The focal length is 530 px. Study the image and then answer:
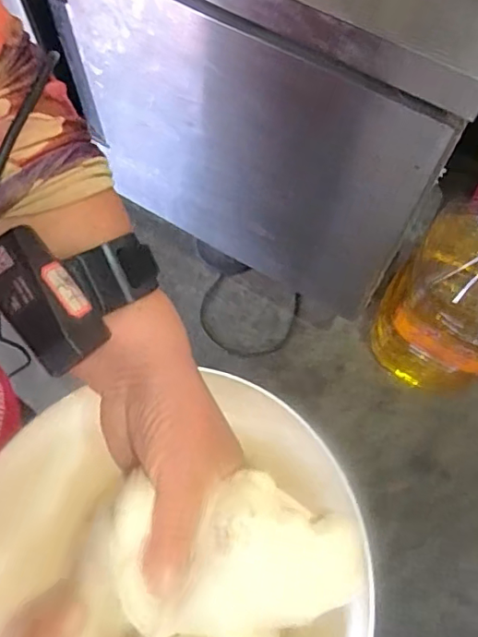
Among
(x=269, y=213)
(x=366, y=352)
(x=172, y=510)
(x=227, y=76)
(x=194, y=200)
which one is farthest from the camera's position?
(x=366, y=352)

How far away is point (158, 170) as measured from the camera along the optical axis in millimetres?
944

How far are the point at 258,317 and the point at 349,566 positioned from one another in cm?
99.0

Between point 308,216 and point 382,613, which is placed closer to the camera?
point 308,216

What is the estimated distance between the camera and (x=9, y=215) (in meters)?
0.275

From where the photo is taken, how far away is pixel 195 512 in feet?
0.936

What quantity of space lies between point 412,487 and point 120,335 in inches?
38.28

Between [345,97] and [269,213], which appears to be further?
[269,213]

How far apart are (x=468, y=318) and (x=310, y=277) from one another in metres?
0.281

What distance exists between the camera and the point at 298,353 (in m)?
1.248

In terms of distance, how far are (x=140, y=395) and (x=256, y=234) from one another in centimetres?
68.9

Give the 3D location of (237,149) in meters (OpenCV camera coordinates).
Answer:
(-0.002, -0.257, 0.782)

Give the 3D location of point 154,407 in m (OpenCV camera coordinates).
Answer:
(-0.043, 0.044, 0.292)

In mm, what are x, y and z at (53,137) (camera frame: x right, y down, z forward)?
(-97, -96, 277)

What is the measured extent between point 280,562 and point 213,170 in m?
0.688

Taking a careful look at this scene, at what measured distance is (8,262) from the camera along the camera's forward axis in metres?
0.254

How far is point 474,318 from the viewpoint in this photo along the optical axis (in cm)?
88.1

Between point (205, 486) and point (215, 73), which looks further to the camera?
point (215, 73)

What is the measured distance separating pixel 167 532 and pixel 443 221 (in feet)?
2.857

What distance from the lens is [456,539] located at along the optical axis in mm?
1058

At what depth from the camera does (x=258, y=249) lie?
39.26 inches

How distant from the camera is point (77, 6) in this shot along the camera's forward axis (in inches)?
27.51

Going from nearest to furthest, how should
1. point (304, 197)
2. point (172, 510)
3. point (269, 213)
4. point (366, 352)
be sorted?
1. point (172, 510)
2. point (304, 197)
3. point (269, 213)
4. point (366, 352)
